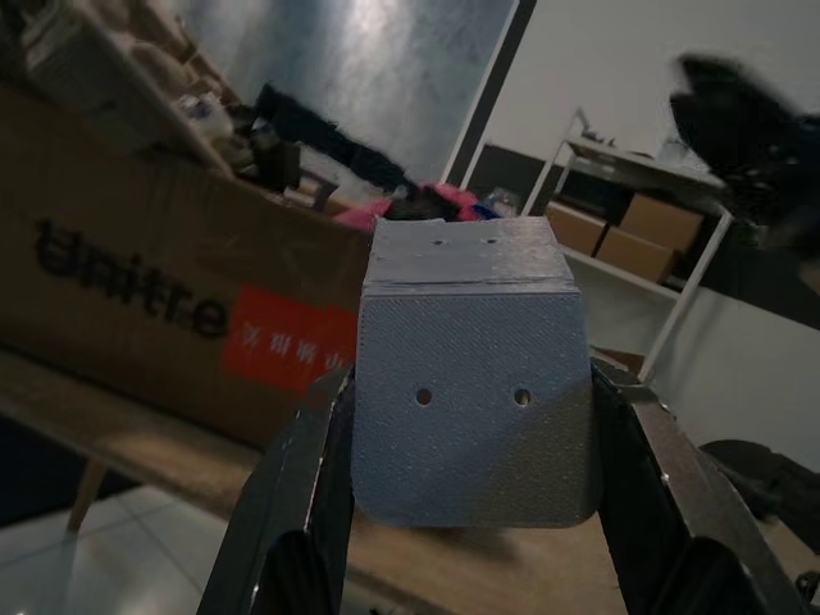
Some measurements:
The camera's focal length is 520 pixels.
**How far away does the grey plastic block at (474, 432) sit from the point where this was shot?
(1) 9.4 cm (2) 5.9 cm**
(1) 9.4 cm

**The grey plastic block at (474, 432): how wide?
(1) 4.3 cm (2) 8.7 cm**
(1) 4.3 cm

